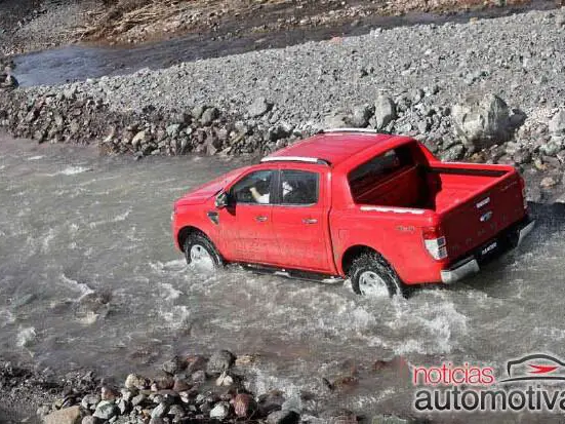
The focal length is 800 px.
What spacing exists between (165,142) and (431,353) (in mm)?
10752

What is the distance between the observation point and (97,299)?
11.5 metres

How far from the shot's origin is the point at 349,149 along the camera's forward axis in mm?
10039

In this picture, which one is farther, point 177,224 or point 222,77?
point 222,77

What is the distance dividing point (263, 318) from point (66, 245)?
5.29 meters

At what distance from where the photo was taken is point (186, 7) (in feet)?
110

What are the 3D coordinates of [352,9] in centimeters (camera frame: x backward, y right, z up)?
(-2857, 250, 725)

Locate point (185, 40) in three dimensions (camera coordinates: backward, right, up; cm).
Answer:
(-2965, -362, 636)

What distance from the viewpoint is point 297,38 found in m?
26.3

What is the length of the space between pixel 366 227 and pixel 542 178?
479 cm

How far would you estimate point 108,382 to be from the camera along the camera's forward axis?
30.4ft

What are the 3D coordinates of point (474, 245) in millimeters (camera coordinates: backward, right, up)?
(-9165, 2210, -390)

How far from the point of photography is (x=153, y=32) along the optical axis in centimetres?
3204

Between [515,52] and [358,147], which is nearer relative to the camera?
[358,147]

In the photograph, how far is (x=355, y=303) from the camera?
9.94m

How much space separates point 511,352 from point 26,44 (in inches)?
1269

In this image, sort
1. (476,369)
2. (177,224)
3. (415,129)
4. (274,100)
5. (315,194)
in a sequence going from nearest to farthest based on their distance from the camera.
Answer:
1. (476,369)
2. (315,194)
3. (177,224)
4. (415,129)
5. (274,100)

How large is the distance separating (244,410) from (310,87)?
34.8ft

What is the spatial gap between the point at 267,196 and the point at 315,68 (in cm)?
860

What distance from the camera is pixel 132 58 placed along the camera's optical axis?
2848cm

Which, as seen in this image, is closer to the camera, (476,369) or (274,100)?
(476,369)

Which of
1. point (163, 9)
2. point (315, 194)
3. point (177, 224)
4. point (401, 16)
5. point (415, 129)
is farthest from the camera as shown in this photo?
point (163, 9)

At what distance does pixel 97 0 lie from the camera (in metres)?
39.8
